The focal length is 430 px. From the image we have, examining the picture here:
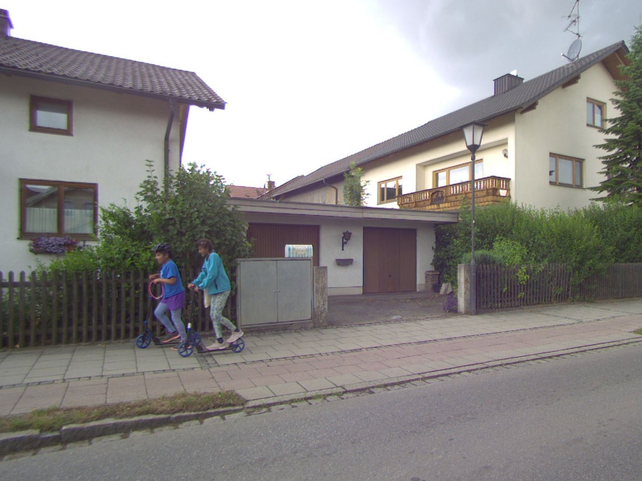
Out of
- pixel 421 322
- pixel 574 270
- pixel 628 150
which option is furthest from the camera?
pixel 628 150

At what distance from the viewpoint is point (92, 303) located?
694 cm

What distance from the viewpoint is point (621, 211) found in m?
13.9

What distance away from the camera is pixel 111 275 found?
22.5 ft

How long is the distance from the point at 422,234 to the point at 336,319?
28.2 ft

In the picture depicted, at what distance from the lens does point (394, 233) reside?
15.6 metres

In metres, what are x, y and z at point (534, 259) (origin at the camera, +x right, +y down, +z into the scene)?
(6.11, 0.54, 11.66)

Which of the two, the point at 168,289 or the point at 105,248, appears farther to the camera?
the point at 105,248

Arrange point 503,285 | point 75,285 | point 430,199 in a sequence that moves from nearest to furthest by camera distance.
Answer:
point 75,285 < point 503,285 < point 430,199

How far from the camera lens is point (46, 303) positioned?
6.40m

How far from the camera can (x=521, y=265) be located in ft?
34.2

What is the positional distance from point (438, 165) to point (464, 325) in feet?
48.8

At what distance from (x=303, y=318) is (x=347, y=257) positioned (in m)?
6.73

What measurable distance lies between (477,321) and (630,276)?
7646 millimetres

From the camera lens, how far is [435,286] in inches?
605

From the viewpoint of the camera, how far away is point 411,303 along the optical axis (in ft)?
36.9

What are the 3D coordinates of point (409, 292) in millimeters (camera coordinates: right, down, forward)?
(3007, 1710, 14248)

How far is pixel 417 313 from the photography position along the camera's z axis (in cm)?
898

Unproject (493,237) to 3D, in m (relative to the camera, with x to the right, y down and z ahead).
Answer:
(5.52, -0.08, 13.18)

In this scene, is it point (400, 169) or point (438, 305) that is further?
point (400, 169)

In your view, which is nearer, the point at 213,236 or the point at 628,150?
the point at 213,236

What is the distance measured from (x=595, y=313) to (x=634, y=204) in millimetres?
9651

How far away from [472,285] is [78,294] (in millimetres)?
7961
